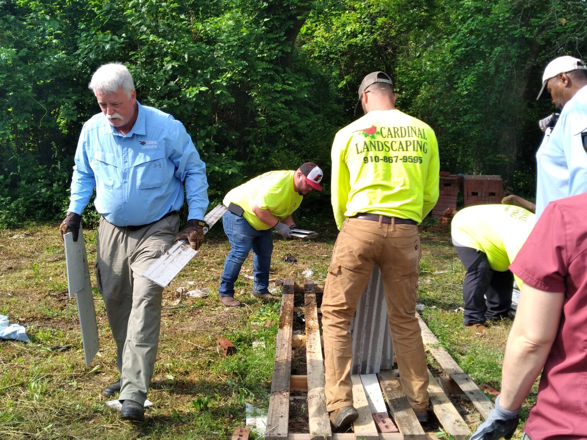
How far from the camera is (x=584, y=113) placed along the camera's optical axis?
3297mm

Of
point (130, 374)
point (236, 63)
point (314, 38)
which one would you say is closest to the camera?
point (130, 374)

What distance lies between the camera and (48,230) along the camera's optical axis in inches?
354

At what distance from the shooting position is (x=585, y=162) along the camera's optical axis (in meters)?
3.24

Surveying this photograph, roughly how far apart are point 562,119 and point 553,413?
2.38 m

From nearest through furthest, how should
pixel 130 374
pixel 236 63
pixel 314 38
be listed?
1. pixel 130 374
2. pixel 236 63
3. pixel 314 38

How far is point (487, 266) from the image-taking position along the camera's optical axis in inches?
204

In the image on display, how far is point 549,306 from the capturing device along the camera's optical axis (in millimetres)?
1508

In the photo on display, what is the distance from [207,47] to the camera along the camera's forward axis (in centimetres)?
891

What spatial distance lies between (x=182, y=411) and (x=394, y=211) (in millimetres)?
1842

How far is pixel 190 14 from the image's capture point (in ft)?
31.3

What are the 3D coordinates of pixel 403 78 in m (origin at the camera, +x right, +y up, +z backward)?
(2.75, 3.56, -14.59)

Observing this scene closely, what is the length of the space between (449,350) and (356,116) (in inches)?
412

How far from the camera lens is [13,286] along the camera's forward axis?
6083 millimetres

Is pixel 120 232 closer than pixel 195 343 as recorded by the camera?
Yes

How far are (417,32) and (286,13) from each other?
5411 mm

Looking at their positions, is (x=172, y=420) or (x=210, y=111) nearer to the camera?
(x=172, y=420)

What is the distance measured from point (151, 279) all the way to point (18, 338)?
194 centimetres

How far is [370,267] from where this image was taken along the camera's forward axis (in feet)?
11.3

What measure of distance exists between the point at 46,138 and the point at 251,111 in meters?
3.64

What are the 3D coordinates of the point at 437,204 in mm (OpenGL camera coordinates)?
(2861, 316, -11751)

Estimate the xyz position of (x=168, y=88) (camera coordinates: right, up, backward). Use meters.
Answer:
(-1.92, 2.02, -8.76)

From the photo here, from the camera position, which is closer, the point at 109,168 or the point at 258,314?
the point at 109,168
